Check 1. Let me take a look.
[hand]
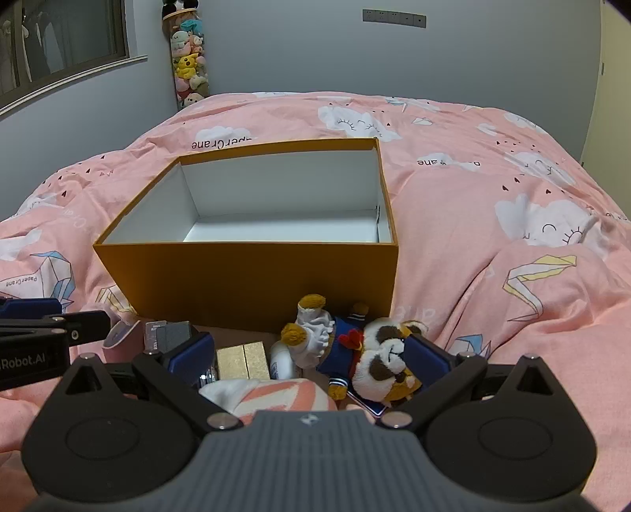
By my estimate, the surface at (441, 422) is 5 centimetres from the camera.
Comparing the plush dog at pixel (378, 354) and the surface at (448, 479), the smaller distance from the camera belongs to the surface at (448, 479).
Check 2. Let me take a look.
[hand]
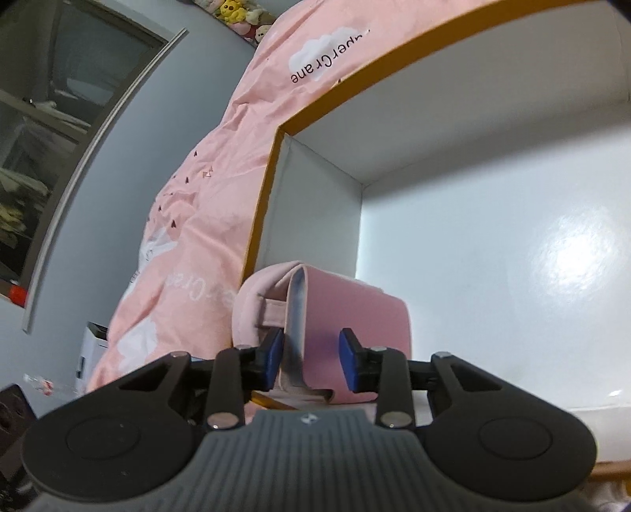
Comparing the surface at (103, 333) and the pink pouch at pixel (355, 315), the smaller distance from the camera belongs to the pink pouch at pixel (355, 315).
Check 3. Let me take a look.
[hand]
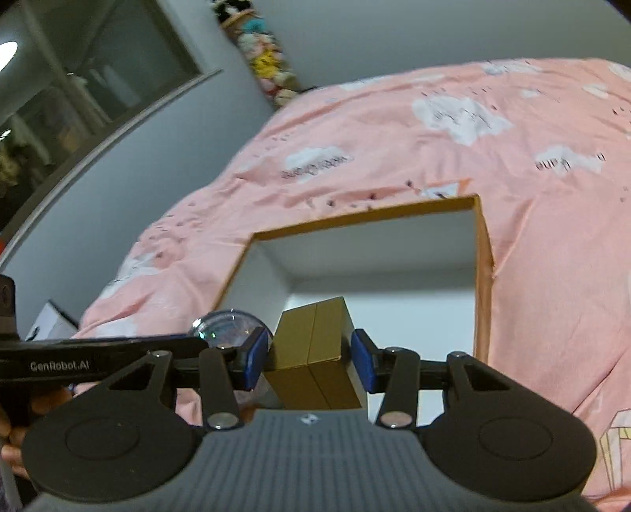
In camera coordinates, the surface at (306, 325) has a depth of 14 centimetres.
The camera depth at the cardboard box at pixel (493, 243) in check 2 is 18 centimetres.
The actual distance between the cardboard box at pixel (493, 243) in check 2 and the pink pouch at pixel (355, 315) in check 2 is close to 12 centimetres.
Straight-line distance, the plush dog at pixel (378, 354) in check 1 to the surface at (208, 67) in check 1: 239 centimetres.
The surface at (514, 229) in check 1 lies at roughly 32 centimetres from the camera.
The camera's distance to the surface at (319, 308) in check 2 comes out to 15 centimetres.
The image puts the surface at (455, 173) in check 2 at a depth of 22 centimetres.
